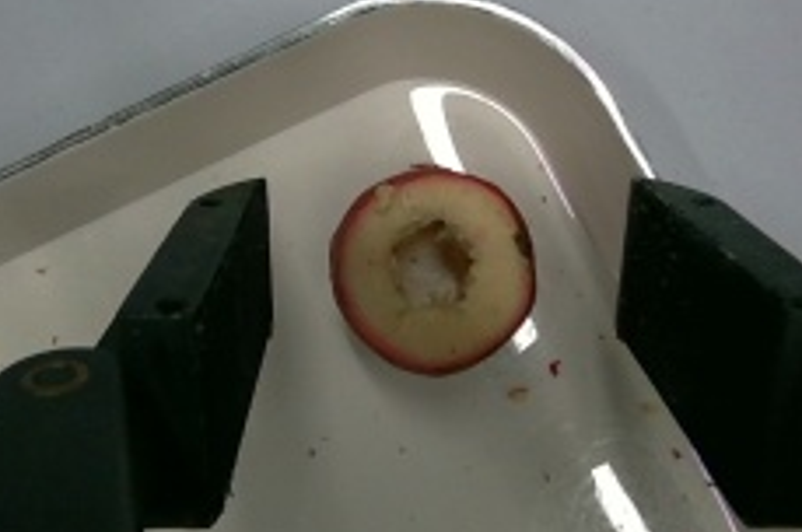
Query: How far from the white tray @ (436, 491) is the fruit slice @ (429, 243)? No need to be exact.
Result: 0.04 meters.
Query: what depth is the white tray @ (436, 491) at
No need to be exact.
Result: 0.12 meters.
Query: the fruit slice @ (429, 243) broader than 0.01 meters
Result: Yes.
